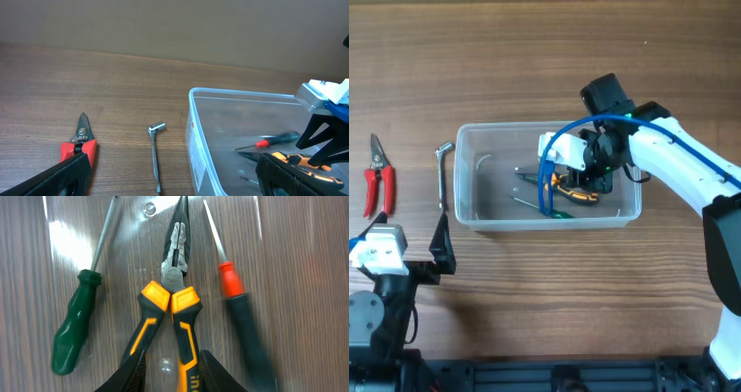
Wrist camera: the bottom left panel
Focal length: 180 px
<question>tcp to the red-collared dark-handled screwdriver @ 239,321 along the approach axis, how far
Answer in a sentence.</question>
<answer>The fingertips would come level with the red-collared dark-handled screwdriver @ 239,321 after a forward move of 4cm.</answer>
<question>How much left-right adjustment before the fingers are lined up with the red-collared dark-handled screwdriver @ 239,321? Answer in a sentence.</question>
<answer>To line the gripper up with the red-collared dark-handled screwdriver @ 239,321, it needs to move 5cm to the right.</answer>
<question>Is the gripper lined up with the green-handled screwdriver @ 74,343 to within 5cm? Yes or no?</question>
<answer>no</answer>
